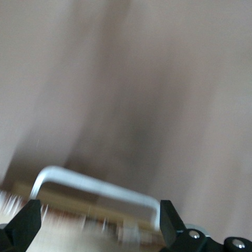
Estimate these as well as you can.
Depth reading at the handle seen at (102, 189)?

15.7 in.

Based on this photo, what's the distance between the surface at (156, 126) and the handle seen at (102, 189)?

6.9 in.

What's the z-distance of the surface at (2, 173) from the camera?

13.5 in.

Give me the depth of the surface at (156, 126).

17.5 in.

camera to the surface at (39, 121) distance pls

14.5 in.

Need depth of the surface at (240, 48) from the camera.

21.1 in.

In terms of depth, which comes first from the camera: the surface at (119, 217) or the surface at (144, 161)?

The surface at (119, 217).

